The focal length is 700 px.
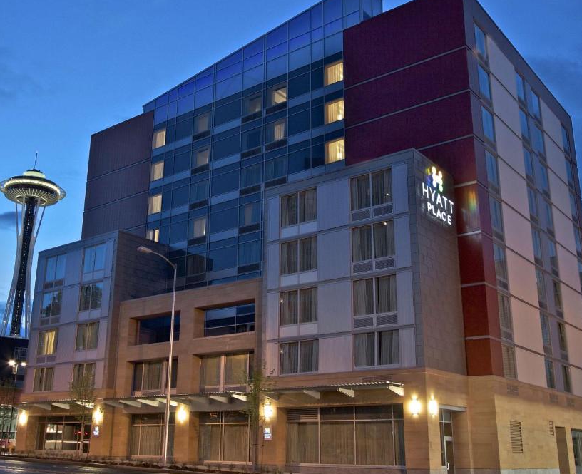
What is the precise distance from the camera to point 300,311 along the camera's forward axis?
44.9 meters

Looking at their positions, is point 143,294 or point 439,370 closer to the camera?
point 439,370

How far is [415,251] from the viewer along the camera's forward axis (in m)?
41.0

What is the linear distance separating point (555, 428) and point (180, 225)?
3520cm

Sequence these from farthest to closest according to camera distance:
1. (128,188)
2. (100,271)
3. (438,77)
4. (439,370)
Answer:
(128,188)
(100,271)
(438,77)
(439,370)

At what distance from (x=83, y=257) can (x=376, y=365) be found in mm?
30489

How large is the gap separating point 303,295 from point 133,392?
18.5m

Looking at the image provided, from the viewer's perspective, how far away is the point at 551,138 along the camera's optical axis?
6192 cm

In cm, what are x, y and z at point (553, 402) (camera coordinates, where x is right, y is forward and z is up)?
(1859, 4958, -1170)

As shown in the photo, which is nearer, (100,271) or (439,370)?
(439,370)

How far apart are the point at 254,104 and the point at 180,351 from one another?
22.8 m

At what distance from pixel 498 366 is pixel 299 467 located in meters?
13.7

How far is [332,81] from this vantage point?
56.2 metres

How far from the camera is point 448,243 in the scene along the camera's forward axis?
146 feet

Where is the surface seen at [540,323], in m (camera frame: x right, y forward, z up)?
(18.07, 50.64, -6.29)

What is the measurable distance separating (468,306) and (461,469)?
988 cm

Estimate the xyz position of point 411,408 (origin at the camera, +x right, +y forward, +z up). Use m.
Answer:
(6.63, 38.52, -9.39)

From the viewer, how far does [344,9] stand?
5738cm

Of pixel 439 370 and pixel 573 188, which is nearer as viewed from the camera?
pixel 439 370

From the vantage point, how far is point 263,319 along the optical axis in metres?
47.0

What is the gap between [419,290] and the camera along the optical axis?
40286mm

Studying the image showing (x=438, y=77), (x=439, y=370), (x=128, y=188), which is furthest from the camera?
(x=128, y=188)

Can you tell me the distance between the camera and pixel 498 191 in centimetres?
4870
